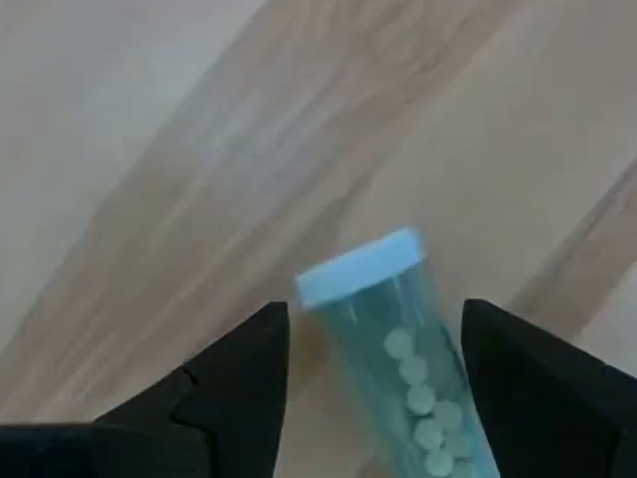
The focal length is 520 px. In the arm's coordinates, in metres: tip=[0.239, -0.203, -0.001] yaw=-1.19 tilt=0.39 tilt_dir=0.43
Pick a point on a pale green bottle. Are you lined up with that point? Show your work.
Pale green bottle: at (410, 373)
Going straight down, the gripper lands at: (372, 319)
Error right in the picture ≈ 0.008 m
Error up in the picture ≈ -0.012 m
Picture right, in the arm's axes = (cos(yaw), sin(yaw)) = (cos(-1.19), sin(-1.19)) = (0.372, -0.928)
Picture up, in the arm's axes = (-sin(yaw), cos(yaw)) = (0.928, 0.372)
Move = error right × picture right + error up × picture up = 0.008 × (0.372, -0.928) + (-0.012) × (0.928, 0.372) = (-0.008, -0.012) m
Goal = tip + move = (0.239, -0.203) + (-0.008, -0.012) = (0.231, -0.215) m
Length of the move = √((-0.008)² + (-0.012)²) = 0.014 m
Lined up (within 0.02 m)? 0.014 < 0.02, so yes
